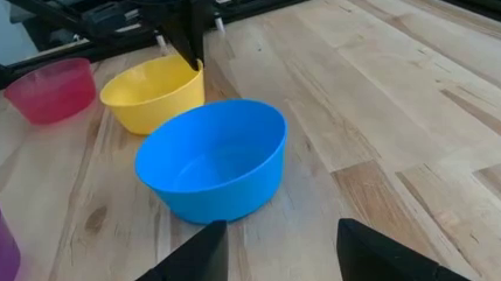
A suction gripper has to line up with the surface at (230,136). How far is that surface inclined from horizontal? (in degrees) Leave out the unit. 70
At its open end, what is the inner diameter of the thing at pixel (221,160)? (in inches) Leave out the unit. 4
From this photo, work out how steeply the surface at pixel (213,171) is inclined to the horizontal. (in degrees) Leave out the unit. 3
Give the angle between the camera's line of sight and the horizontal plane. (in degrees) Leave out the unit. 33
